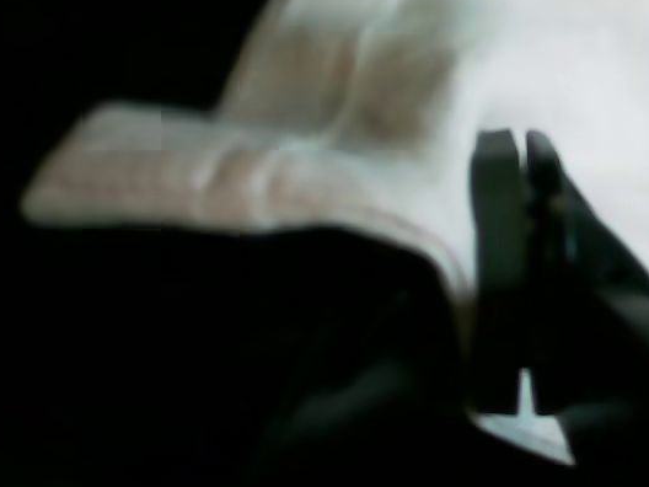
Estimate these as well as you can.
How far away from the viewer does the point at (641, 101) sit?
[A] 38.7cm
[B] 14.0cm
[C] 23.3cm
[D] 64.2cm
C
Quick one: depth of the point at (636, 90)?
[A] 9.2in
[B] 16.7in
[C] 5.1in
A
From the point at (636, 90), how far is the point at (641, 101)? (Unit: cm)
0.5cm
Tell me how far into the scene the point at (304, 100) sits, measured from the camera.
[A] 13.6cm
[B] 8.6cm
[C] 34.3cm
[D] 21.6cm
D
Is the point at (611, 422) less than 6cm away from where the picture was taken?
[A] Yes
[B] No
B
